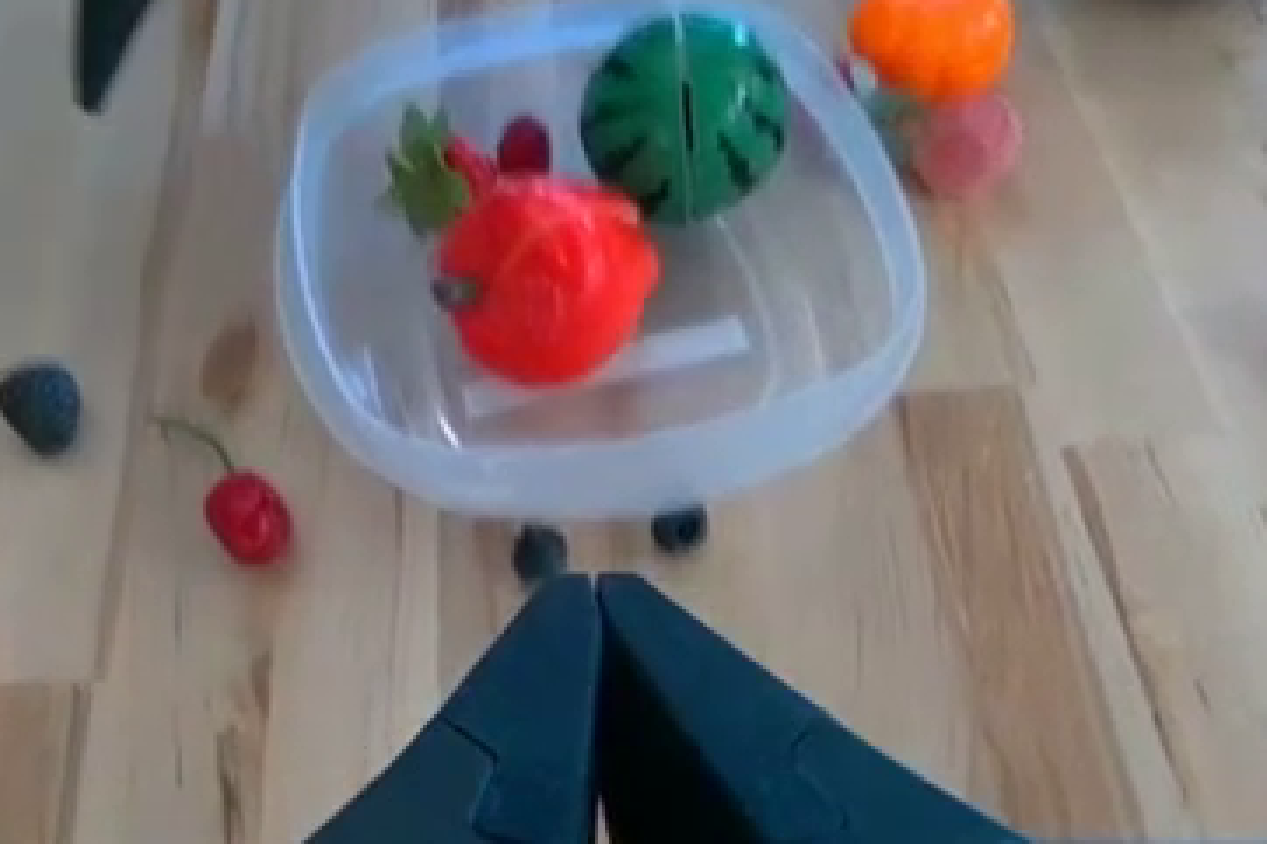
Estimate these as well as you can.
[request] Which would survive longer if the image were gradually cropped from the left: the blackberry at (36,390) or the green melon?
[reply] the green melon
[request] After rotating the picture a whole turn, is the blackberry on the right or left of the green melon?
[reply] left
[request] With y measured upward from the image's bottom edge, which of the green melon or the blackberry comes first when sorting by y ascending?
[reply] the blackberry
